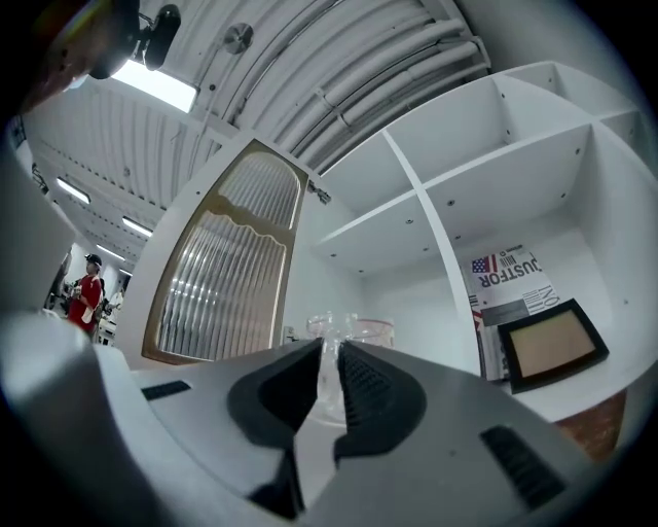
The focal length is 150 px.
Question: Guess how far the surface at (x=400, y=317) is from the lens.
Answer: Approx. 39.9 cm.

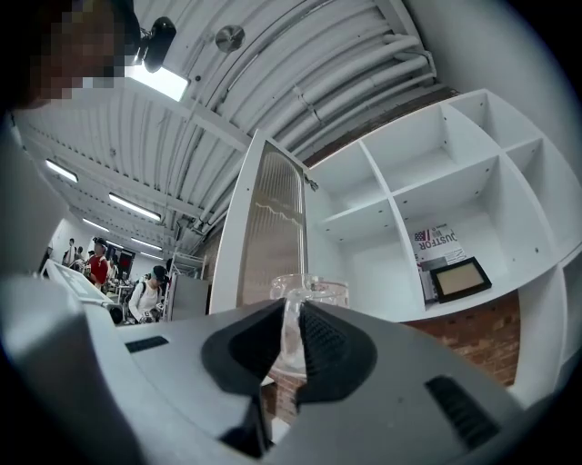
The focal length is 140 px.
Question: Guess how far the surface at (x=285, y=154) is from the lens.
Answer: Approx. 53.8 cm.

